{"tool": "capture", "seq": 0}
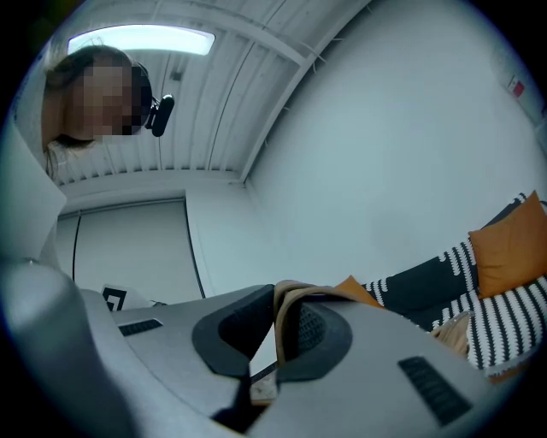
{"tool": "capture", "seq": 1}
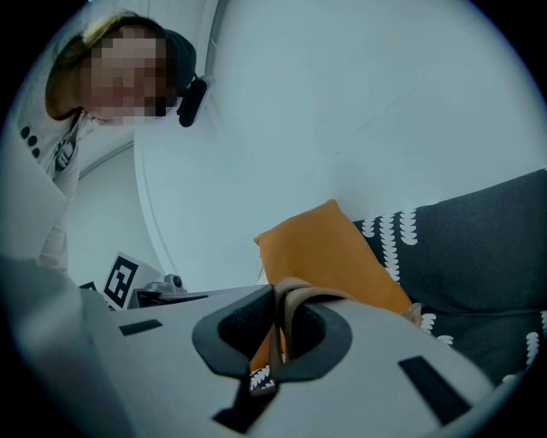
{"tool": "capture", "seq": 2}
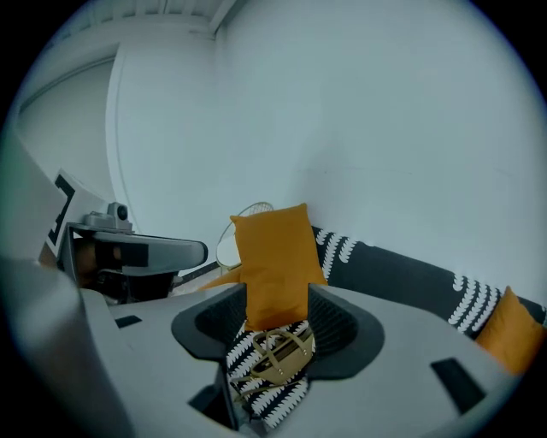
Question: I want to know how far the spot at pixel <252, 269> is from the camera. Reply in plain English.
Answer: The camera is 0.50 m from the spot at pixel <252, 269>.

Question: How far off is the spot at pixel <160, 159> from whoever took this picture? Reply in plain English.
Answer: 0.83 m from the camera.

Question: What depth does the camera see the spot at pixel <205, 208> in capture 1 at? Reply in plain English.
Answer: About 1.20 m.

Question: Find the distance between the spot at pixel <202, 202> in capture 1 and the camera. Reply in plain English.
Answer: Maybe 1.19 m.

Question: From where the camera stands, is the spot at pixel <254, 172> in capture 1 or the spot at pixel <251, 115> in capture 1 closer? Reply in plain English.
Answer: The spot at pixel <251, 115> in capture 1 is closer to the camera.

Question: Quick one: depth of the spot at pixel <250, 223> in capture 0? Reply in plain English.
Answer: About 1.96 m.

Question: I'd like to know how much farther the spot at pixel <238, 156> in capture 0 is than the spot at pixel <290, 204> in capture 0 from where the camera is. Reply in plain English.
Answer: It's 0.40 m farther away.

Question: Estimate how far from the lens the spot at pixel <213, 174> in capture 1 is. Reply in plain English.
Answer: I'd estimate 1.27 m.

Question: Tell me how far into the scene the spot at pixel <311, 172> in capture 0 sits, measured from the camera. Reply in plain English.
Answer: It's about 1.33 m away.

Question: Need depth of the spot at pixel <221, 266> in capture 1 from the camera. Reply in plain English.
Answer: Approximately 1.18 m.

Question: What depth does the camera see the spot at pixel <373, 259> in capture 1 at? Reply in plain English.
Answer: 0.31 m or so.

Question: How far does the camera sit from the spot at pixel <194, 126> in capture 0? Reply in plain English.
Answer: About 1.26 m from the camera.

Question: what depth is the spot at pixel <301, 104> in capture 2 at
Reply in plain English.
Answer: Close to 0.51 m.

